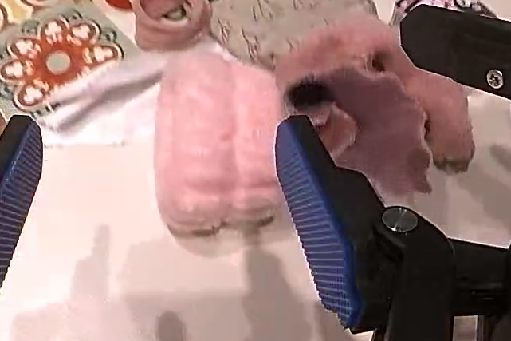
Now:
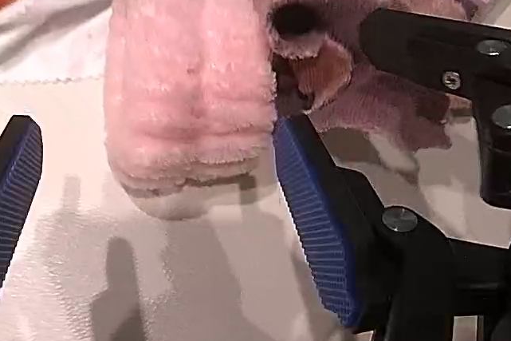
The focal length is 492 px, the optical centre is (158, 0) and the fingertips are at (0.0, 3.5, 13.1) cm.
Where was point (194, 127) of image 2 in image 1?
[228, 180]
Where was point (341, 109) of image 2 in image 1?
[345, 165]
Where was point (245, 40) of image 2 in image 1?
[268, 112]
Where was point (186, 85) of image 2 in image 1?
[221, 148]
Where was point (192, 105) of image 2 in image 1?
[226, 164]
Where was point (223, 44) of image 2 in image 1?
[250, 115]
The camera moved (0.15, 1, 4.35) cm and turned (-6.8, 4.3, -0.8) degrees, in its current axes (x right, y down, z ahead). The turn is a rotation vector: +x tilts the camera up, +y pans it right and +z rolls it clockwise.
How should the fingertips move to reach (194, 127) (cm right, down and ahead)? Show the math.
In image 1: (228, 180)
Lens distortion: too large to triangulate
Estimated depth: about 14.9 cm
Right of the camera = (x - centre x) * depth / focal length = (194 - 158) * 14.9 / 492 = 1.1 cm
Down from the camera = (y - centre y) * depth / focal length = (127 - 0) * 14.9 / 492 = 3.8 cm
Offset = (right, down, depth) - fingertips = (1.1, 3.8, 14.9) - (0.0, 3.5, 13.1) = (1.1, 0.3, 1.8) cm
If I closed now, would that point be between the fingertips? no
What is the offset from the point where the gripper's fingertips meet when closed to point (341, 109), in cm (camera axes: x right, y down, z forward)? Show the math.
In image 1: (345, 165)
Lens distortion: too large to triangulate
Estimated depth: about 15.1 cm
Right of the camera: about 6.0 cm
Down from the camera: about 3.6 cm
Offset = (right, down, depth) - fingertips = (6.0, 3.6, 15.1) - (0.0, 3.5, 13.1) = (6.0, 0.1, 2.0) cm
If I closed now, would that point be between the fingertips? no
